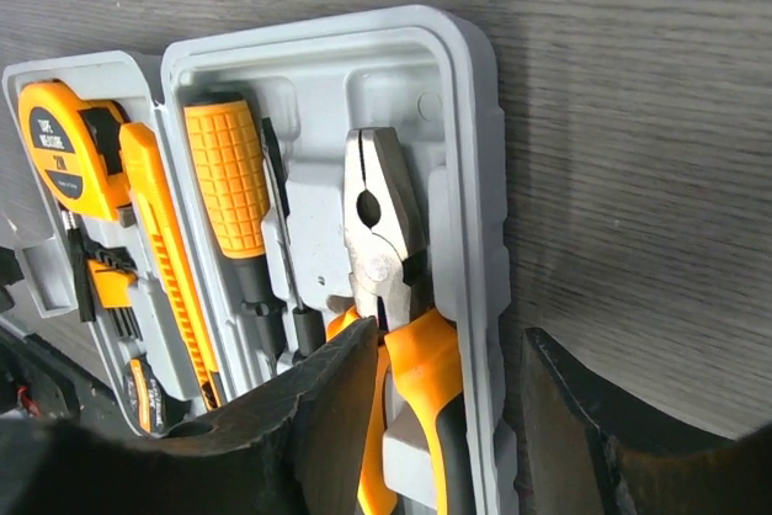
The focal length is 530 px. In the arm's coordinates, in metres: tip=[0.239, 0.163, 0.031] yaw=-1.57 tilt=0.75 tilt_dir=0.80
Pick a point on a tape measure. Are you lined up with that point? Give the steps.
Tape measure: at (72, 125)
Going straight down, the gripper lands at: (457, 326)
Error right in the picture ≈ -0.180 m
Error up in the picture ≈ 0.046 m
Picture right, in the arm's axes = (cos(yaw), sin(yaw)) = (cos(-1.57), sin(-1.57)) = (0.001, -1.000)
Picture up, in the arm's axes = (-sin(yaw), cos(yaw)) = (1.000, 0.001)
Move = error right × picture right + error up × picture up = -0.180 × (0.001, -1.000) + 0.046 × (1.000, 0.001) = (0.046, 0.180) m
New position = tip + move = (0.239, 0.163) + (0.046, 0.180) = (0.285, 0.343) m
Distance to move = √(0.046² + 0.180²) = 0.186 m
Lined up (within 0.02 m)? 0.186 ≥ 0.02, so no
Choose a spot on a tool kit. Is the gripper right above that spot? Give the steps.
Tool kit: at (267, 166)
Going straight down, the gripper lands at: (457, 326)
Error right in the picture ≈ -0.075 m
Error up in the picture ≈ 0.038 m
Picture right, in the arm's axes = (cos(yaw), sin(yaw)) = (cos(-1.57), sin(-1.57)) = (0.001, -1.000)
Picture up, in the arm's axes = (-sin(yaw), cos(yaw)) = (1.000, 0.001)
Move = error right × picture right + error up × picture up = -0.075 × (0.001, -1.000) + 0.038 × (1.000, 0.001) = (0.038, 0.075) m
New position = tip + move = (0.239, 0.163) + (0.038, 0.075) = (0.277, 0.238) m
Distance to move = √(0.038² + 0.075²) = 0.084 m
Lined up (within 0.02 m)? 0.084 ≥ 0.02, so no
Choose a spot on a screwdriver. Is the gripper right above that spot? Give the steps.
Screwdriver: at (221, 123)
Going straight down, the gripper lands at: (457, 326)
Error right in the picture ≈ -0.087 m
Error up in the picture ≈ 0.052 m
Picture right, in the arm's axes = (cos(yaw), sin(yaw)) = (cos(-1.57), sin(-1.57)) = (0.001, -1.000)
Picture up, in the arm's axes = (-sin(yaw), cos(yaw)) = (1.000, 0.001)
Move = error right × picture right + error up × picture up = -0.087 × (0.001, -1.000) + 0.052 × (1.000, 0.001) = (0.052, 0.087) m
New position = tip + move = (0.239, 0.163) + (0.052, 0.087) = (0.291, 0.250) m
Distance to move = √(0.052² + 0.087²) = 0.101 m
Lined up (within 0.02 m)? 0.101 ≥ 0.02, so no
